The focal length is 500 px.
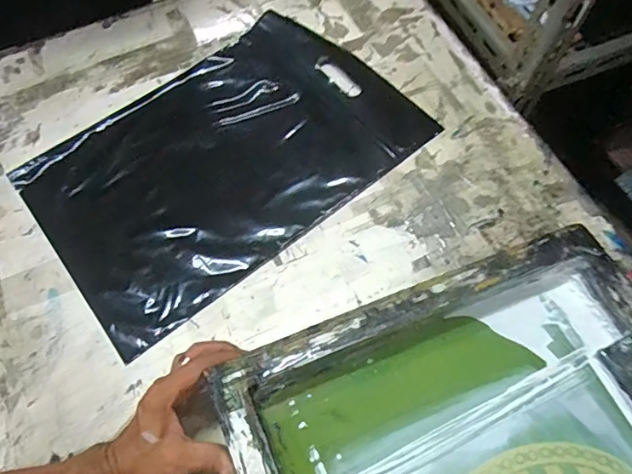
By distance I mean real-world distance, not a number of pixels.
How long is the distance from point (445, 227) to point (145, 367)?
357 mm

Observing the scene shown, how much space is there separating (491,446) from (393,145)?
0.35 meters

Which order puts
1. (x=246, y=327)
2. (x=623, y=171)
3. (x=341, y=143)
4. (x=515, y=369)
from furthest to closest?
(x=623, y=171)
(x=341, y=143)
(x=246, y=327)
(x=515, y=369)

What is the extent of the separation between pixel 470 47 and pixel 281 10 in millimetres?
281

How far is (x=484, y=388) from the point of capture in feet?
1.53

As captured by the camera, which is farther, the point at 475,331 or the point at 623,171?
the point at 623,171

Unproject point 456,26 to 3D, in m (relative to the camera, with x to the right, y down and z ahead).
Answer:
(0.198, -0.296, 0.707)

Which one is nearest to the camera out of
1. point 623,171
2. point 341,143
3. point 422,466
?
point 422,466

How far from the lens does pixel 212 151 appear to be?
63.2 centimetres

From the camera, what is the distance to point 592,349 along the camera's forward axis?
484 mm

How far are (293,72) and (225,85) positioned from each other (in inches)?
3.70

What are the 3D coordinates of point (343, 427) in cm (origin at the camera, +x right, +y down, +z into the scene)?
(2.4, 16.8, 44.4)

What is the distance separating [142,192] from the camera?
609mm

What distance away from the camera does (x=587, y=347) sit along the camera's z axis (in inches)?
19.15

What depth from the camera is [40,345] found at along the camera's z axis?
0.53 meters

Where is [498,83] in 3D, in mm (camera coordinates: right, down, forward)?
(241, -203, 666)

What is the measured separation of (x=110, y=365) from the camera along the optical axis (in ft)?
1.69

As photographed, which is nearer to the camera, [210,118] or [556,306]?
[556,306]

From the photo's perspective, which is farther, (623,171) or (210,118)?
(623,171)

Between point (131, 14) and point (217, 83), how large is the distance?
0.23 m

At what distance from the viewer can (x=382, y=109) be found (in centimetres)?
65.4

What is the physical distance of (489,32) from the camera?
672 mm

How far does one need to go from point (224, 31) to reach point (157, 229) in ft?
1.07
